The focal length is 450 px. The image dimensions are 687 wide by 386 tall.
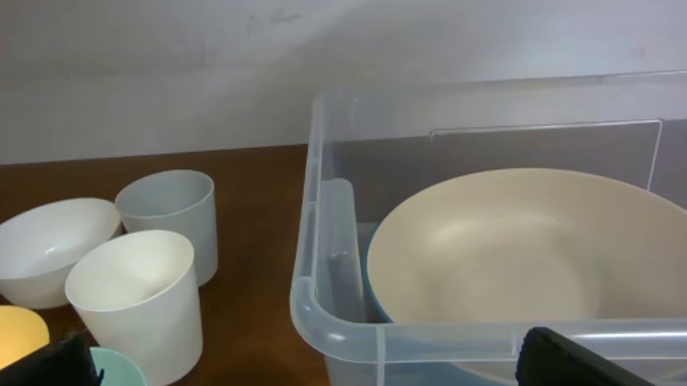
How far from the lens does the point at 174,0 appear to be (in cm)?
53.5

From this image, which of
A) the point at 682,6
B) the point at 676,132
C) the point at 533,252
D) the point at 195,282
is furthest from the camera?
the point at 682,6

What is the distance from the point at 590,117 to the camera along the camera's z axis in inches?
14.74

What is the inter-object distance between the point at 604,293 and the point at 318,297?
26.0 centimetres

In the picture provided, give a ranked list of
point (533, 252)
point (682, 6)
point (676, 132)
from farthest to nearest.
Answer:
point (682, 6) → point (676, 132) → point (533, 252)

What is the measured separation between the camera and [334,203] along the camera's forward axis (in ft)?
0.668

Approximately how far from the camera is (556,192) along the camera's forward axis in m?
0.357

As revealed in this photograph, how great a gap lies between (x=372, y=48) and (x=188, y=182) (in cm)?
31.8

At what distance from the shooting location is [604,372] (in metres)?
0.074

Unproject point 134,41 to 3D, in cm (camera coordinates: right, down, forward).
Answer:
(-27.0, -19.5, 55.6)

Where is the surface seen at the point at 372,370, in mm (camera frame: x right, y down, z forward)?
(8, 46, 116)

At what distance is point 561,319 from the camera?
0.293 meters

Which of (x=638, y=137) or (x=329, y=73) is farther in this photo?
(x=329, y=73)

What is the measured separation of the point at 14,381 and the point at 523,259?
33.4 centimetres

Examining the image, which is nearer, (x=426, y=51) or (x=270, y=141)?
(x=426, y=51)

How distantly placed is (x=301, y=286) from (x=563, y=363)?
68 mm

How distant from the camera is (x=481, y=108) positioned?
364mm

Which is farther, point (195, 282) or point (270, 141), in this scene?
point (270, 141)

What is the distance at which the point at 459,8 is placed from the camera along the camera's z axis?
1.831 feet

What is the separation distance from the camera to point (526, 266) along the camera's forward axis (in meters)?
0.337

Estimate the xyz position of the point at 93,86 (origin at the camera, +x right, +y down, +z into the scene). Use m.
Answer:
(-0.340, -0.144, 0.581)

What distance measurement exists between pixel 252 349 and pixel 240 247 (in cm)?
13.0
